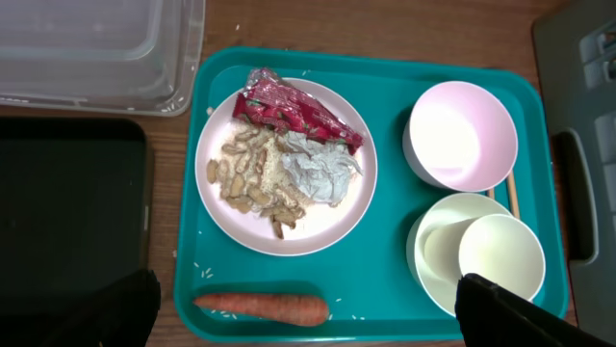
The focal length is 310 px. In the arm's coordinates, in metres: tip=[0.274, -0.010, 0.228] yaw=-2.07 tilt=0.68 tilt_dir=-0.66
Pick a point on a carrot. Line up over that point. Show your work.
Carrot: pixel (300, 309)
Going straight down, the gripper lands at: (279, 255)
Error right in the picture ~ 0.020 m
Error up in the picture ~ -0.049 m
Picture right, in the arm's axes = (cos(yaw), sin(yaw)) = (cos(-2.07), sin(-2.07)) = (-0.479, -0.878)
Picture up, in the arm's axes = (-sin(yaw), cos(yaw)) = (0.878, -0.479)
Move = error right * picture right + error up * picture up = 0.020 * (-0.479, -0.878) + (-0.049) * (0.878, -0.479) = (-0.053, 0.006) m
Goal = tip + move = (0.274, -0.010) + (-0.053, 0.006) = (0.221, -0.004) m
Length of the move = sqrt((-0.053)**2 + 0.006**2) = 0.053 m
Lined up to begin with (within 0.02 m)? 0.053 >= 0.02, so no
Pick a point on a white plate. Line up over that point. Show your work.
White plate: pixel (325, 225)
Going straight down, the gripper lands at: (279, 255)
Error right in the picture ~ 0.047 m
Error up in the picture ~ 0.030 m
Picture right, in the arm's axes = (cos(yaw), sin(yaw)) = (cos(-2.07), sin(-2.07)) = (-0.479, -0.878)
Picture up, in the arm's axes = (-sin(yaw), cos(yaw)) = (0.878, -0.479)
Move = error right * picture right + error up * picture up = 0.047 * (-0.479, -0.878) + 0.030 * (0.878, -0.479) = (0.004, -0.056) m
Goal = tip + move = (0.274, -0.010) + (0.004, -0.056) = (0.278, -0.066) m
Length of the move = sqrt(0.004**2 + (-0.056)**2) = 0.056 m
Lined up to begin with (within 0.02 m)? 0.056 >= 0.02, so no
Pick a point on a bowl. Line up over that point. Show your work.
Bowl: pixel (460, 135)
Going straight down, the gripper lands at: (279, 255)
Error right in the picture ~ 0.207 m
Error up in the picture ~ 0.136 m
Picture right, in the arm's axes = (cos(yaw), sin(yaw)) = (cos(-2.07), sin(-2.07)) = (-0.479, -0.878)
Picture up, in the arm's axes = (-sin(yaw), cos(yaw)) = (0.878, -0.479)
Move = error right * picture right + error up * picture up = 0.207 * (-0.479, -0.878) + 0.136 * (0.878, -0.479) = (0.020, -0.247) m
Goal = tip + move = (0.274, -0.010) + (0.020, -0.247) = (0.294, -0.257) m
Length of the move = sqrt(0.020**2 + (-0.247)**2) = 0.248 m
Lined up to begin with (within 0.02 m)? 0.248 >= 0.02, so no
